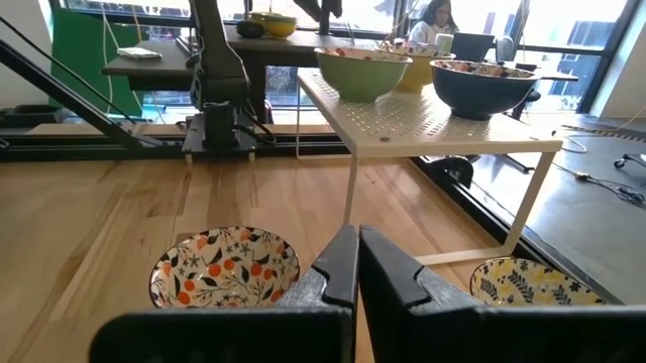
how far up or down should you move the gripper, in its own frame, to line up on the flowered bowl located at <361, 72>? No need to be exact.
up 4 cm
Please say distance from gripper finger tip until the white perforated rack located at <405, 126>. No need to be exact.
25 cm
which way to nudge the arm for the flowered bowl located at <361, 72>, left or right
right
The flowered bowl located at <361, 72> — how far ahead of the fingertips along the approach axis? No need to be exact.
29 cm
